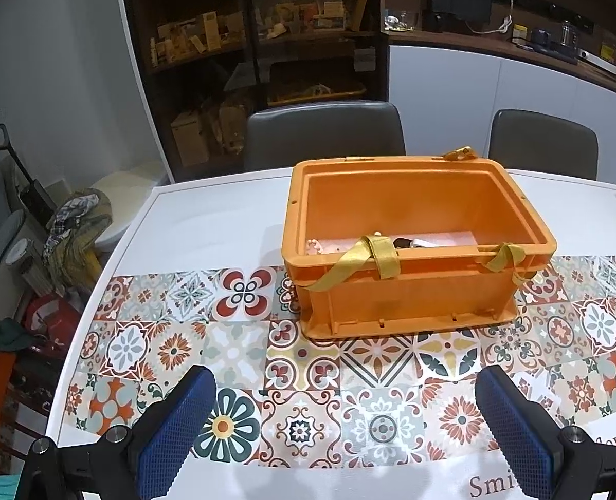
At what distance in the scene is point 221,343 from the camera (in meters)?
0.400

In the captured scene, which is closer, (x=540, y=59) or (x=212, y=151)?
(x=540, y=59)

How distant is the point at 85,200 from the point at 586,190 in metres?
1.762

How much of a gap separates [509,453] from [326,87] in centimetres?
124.5

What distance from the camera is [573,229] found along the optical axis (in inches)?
18.58

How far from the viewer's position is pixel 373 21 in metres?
0.840

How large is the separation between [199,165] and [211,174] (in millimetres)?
65

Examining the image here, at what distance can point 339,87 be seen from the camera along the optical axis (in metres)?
1.096

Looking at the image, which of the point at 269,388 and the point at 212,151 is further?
the point at 212,151

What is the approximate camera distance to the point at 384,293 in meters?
0.332

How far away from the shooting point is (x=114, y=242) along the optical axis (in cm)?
108.2

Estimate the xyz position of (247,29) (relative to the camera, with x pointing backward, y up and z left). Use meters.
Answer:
(-0.835, 0.720, 0.217)

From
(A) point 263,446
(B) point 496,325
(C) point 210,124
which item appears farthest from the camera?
(C) point 210,124

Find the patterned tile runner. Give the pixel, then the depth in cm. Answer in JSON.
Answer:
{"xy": [169, 346], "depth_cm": 40.5}

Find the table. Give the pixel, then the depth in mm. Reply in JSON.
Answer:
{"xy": [205, 217], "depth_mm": 609}

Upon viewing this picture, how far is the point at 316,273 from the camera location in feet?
0.972

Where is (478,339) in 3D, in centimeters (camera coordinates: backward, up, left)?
(-35.2, -11.3, -21.9)

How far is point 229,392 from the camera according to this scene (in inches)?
13.74

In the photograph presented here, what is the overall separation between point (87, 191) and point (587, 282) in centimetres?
169.5
